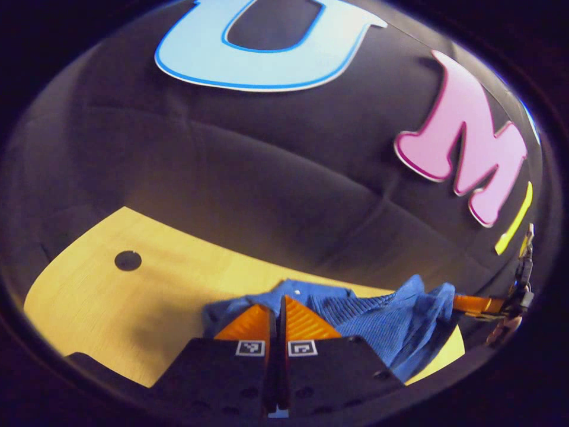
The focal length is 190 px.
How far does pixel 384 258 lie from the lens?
0.377 meters

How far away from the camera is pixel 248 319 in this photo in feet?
0.319

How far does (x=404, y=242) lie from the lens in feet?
1.133

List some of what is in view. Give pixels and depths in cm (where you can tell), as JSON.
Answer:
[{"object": "black cloth wall", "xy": [229, 178], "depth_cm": 28.1}, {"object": "blue garment", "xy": [371, 320]}]

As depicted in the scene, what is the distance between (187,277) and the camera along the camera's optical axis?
11.78 inches

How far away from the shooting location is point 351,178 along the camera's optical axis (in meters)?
0.266

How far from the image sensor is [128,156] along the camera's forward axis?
0.256 m

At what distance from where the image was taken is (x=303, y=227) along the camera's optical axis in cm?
33.2

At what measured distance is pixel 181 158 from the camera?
0.262 meters

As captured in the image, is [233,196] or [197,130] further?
[233,196]

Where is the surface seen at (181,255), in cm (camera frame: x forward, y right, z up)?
(33.6, -20.8, -9.7)

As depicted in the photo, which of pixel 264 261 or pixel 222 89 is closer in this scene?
pixel 222 89

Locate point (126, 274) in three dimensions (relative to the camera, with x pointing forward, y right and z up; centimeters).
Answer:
(23.4, -28.1, -12.3)

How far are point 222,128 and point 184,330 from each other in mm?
345

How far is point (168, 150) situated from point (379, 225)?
1.296 ft

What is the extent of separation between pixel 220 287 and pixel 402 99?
45.9 cm

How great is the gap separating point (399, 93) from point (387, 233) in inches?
11.09

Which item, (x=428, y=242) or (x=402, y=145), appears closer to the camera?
(x=402, y=145)
